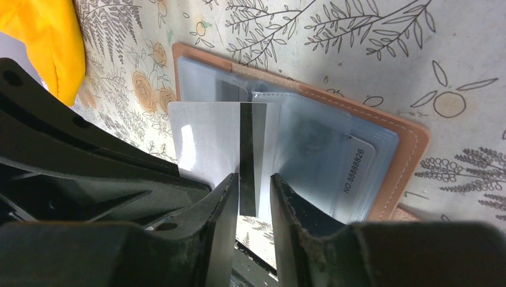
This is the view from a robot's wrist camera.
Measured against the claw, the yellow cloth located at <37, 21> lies left.
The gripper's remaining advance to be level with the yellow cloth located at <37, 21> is 0.223 meters.
